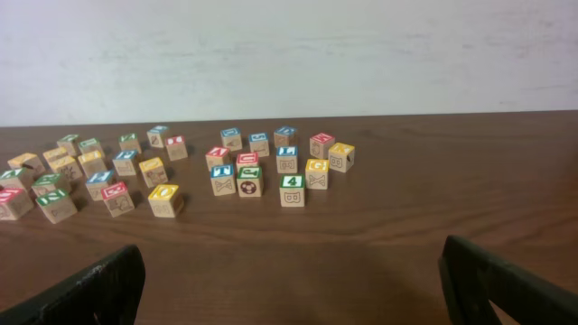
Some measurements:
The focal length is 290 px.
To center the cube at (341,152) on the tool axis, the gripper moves 8 centimeters right and 9 centimeters down.
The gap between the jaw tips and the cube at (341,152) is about 34 centimeters.
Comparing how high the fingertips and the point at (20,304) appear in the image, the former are higher.
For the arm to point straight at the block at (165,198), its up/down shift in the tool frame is 12 centimeters down.
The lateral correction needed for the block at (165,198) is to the left.
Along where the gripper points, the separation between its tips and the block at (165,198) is 23 centimeters.
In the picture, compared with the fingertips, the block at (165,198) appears higher.
